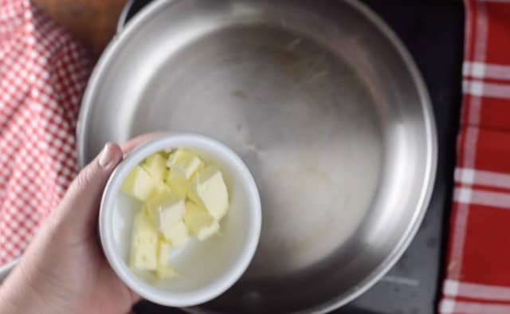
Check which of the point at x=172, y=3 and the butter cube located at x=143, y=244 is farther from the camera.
The farther one is the point at x=172, y=3.
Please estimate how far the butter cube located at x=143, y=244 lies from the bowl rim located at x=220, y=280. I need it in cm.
That's roughly 4.3 cm.
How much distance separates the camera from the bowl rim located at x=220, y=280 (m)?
0.424 m.
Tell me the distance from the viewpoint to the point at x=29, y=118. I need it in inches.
That's 22.0 in.
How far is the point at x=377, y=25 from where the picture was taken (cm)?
The camera is 53.1 cm from the point at x=377, y=25.
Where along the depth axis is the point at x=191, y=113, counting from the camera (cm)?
Close to 55.4 cm.
